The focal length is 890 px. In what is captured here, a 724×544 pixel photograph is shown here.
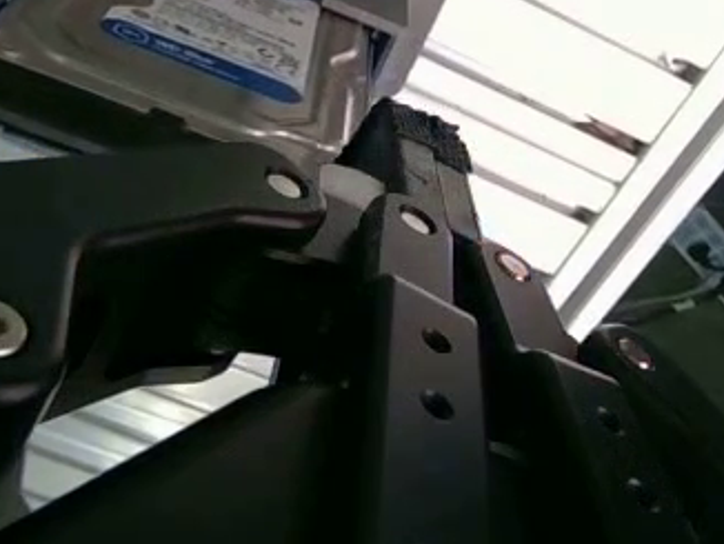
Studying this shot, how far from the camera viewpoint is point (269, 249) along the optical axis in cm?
10.7

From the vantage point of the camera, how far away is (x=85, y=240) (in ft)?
0.281

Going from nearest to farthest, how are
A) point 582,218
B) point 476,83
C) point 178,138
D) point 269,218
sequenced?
1. point 269,218
2. point 178,138
3. point 476,83
4. point 582,218

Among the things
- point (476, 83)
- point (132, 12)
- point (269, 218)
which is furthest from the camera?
point (476, 83)

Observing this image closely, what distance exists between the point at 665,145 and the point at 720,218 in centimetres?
106.4

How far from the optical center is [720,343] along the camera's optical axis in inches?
59.70

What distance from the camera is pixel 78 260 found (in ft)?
0.277

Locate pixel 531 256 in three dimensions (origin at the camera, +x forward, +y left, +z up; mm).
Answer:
(425, -81, 8)

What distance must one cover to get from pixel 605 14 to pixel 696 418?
0.913 feet

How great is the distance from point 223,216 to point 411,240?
0.027 m

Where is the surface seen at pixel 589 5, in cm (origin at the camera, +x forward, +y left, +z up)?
(35.1, -9.2, 10.8)

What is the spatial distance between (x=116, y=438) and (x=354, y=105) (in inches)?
12.43

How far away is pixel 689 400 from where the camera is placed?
114mm

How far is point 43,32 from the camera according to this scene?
0.220m

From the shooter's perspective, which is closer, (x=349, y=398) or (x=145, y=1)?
(x=349, y=398)

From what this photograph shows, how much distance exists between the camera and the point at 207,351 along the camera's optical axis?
0.108 m

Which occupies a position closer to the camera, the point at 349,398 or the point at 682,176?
the point at 349,398

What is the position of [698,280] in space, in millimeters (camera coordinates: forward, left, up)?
(1447, -548, -13)

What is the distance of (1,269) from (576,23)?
0.320 m

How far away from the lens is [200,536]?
2.73 inches

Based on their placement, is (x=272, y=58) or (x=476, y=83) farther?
(x=476, y=83)

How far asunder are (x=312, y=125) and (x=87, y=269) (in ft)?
0.519

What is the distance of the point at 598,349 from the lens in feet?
0.387
